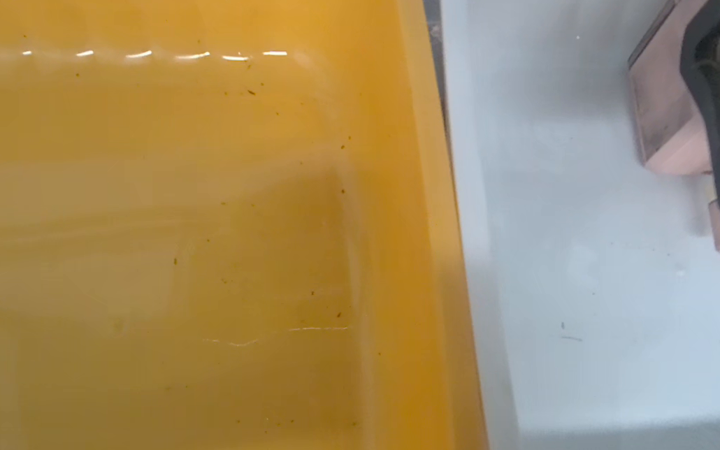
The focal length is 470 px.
The spot at <588, 425> sits sixteen centimetres from the camera.
The depth of the spot at <247, 224> is nineteen centimetres.
From where the picture was taken, the spot at <433, 204> is about twelve centimetres away.
